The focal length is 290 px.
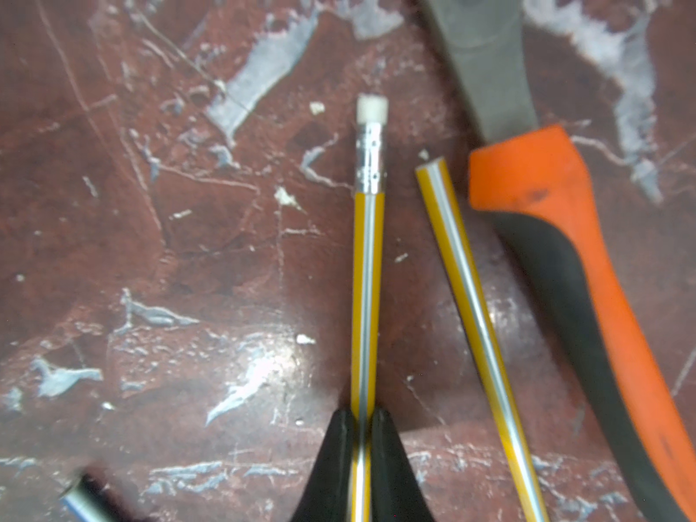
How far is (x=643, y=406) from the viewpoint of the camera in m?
0.06

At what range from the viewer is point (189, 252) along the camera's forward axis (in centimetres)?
8.5

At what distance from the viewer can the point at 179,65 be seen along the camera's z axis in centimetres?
7.1

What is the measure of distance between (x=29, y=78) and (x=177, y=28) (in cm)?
4.0

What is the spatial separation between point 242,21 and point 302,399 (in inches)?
3.88

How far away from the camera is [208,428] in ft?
0.34

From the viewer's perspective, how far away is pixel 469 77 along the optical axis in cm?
5.9

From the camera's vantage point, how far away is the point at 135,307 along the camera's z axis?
3.63 inches

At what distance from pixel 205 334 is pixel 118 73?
0.07 metres

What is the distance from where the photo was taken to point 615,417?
0.07m

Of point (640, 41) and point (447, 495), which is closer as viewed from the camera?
point (640, 41)

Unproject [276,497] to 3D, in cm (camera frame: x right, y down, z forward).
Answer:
(-2.6, 8.3, 11.3)

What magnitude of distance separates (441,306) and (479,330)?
1.2 centimetres

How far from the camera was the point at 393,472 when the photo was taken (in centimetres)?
6.7

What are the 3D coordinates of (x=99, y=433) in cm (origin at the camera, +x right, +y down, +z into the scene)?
(-8.9, 5.8, 11.0)

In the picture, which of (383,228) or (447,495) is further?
(447,495)
